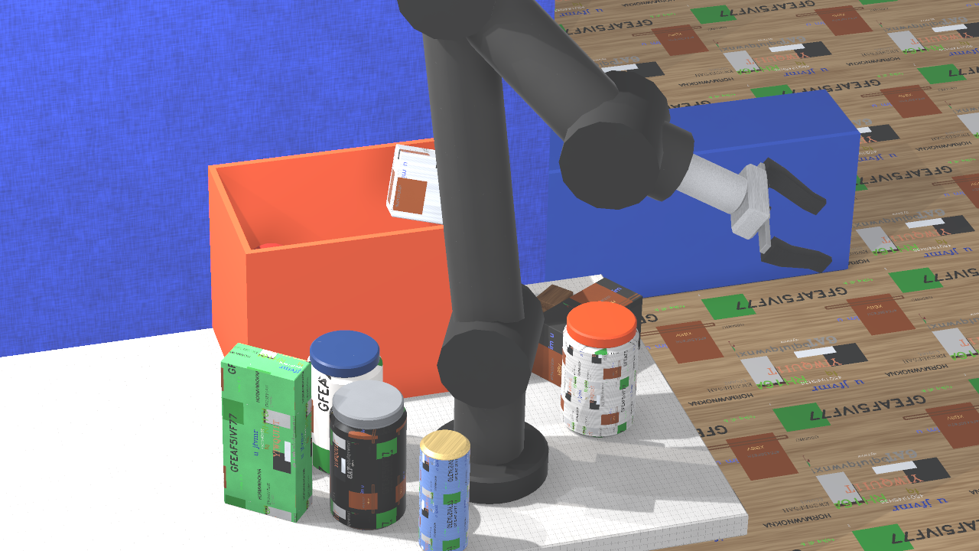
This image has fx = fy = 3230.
Query: Less than 1.9 metres between the lens and the box at <267, 431>?
Result: no
Query: How far away does the jar at <599, 370> sit from the point where this was shot, in meters? No need to be exact.
Result: ~3.6 metres
Query: Is the point at <245, 529> nearer the camera than the point at <522, 273> is?
Result: yes
Query: In this picture, how far from the camera is the can at <443, 491>, in meters? No need to be exact.
Result: ~3.4 metres
Query: Distance of the point at <941, 397> from the lens, in meters? No need to be exact.
Result: ~5.3 metres
Query: Camera-to-point at <527, 325> range, in meters? No need to be exact.
Result: ~3.5 metres
